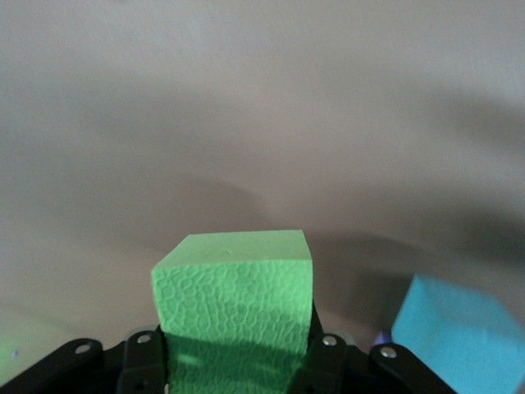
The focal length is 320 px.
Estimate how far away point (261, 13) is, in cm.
22.1
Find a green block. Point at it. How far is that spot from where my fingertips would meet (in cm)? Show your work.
Where the fingertips would meet: pixel (245, 320), depth ~ 16.4 cm
Green block: pixel (232, 291), depth ~ 11.2 cm
Forward = object depth - fingertip depth = 11.2 - 16.4 = -5.2 cm
Right of the fingertips ~ -0.1 cm
Down from the fingertips ~ -3.0 cm
Distance = sqrt(forward**2 + right**2 + down**2) = sqrt((-5.2)**2 + (-0.1)**2 + (-3.0)**2) = 6.0 cm
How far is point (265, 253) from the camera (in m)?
0.121
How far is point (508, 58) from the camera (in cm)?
20.6
